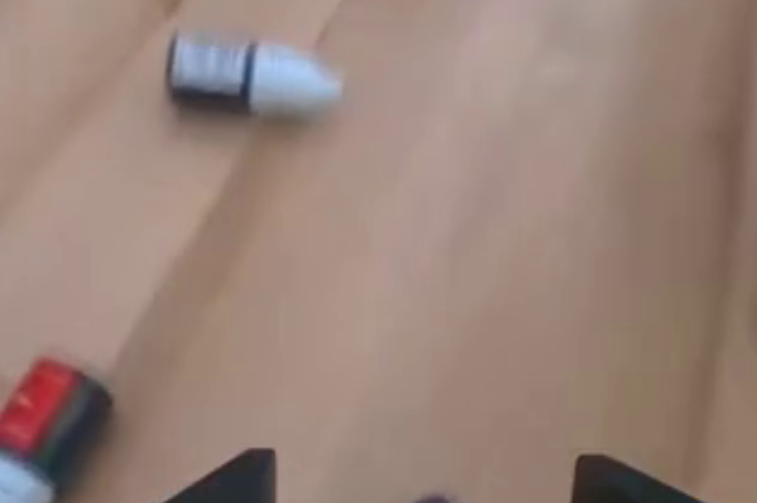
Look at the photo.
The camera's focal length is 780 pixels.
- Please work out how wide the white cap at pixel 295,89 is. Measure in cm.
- I'd put it at 1.7cm.
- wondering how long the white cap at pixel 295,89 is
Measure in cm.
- Around 2.5cm long.
